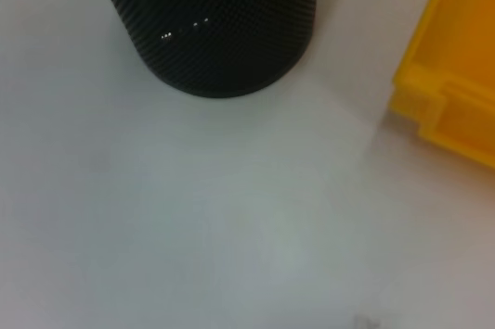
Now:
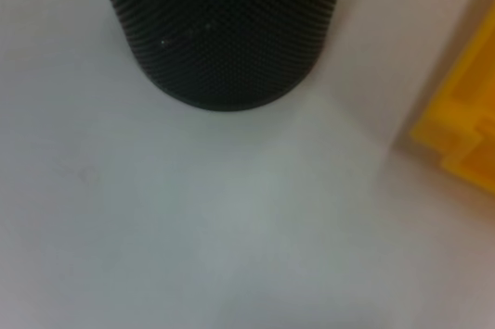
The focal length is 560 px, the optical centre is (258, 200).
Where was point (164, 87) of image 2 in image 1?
[166, 79]
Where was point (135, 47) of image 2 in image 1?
[137, 42]
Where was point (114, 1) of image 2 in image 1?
[114, 0]
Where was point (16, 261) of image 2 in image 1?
[38, 241]
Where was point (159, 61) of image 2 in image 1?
[158, 53]
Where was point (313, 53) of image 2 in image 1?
[300, 40]
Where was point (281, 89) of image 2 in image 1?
[273, 75]
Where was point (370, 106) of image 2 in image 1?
[357, 87]
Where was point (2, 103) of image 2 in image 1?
[22, 100]
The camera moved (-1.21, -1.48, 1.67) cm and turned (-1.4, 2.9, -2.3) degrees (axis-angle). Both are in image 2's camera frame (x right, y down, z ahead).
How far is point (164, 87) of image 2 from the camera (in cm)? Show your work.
Same point in image 1: (166, 79)
Lens distortion: small
Without the rotation = (166, 79) rotated by (1.4, -2.9, 2.3) degrees = (141, 59)
Shift in y = 59 − 87 = -28 px
Pixels from centre = 59 − 200 = -141 px
Depth = (focal length × move down − pixels from centre × move ahead) / shift = (560 × (-1.48) − (-141) × 1.67) / (-28) = (-828.8 − (-235.47)) / (-28) = -593.33 / (-28) = 21.2 cm
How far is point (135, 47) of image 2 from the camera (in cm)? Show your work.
Same point in image 1: (137, 42)
Lens distortion: small
Without the rotation = (137, 42) rotated by (1.4, -2.9, 2.3) degrees = (113, 20)
Shift in y = 20 − 47 = -27 px
Pixels from centre = 20 − 200 = -180 px
Depth = (focal length × move down − pixels from centre × move ahead) / shift = (560 × (-1.48) − (-180) × 1.67) / (-27) = (-828.8 − (-300.6)) / (-27) = -528.2 / (-27) = 19.6 cm
